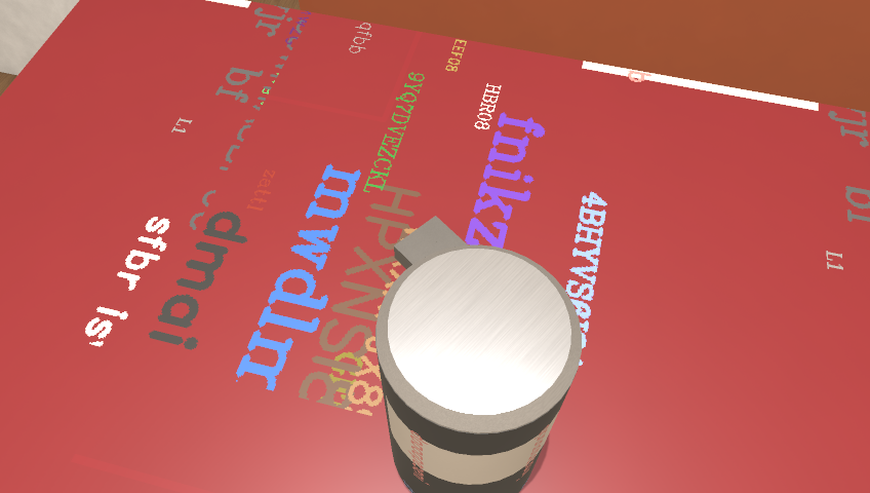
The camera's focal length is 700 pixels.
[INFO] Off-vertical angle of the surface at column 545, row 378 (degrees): 90°
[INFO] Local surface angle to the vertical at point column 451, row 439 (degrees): 0°
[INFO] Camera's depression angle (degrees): 57°
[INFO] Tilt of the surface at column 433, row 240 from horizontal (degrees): 0°
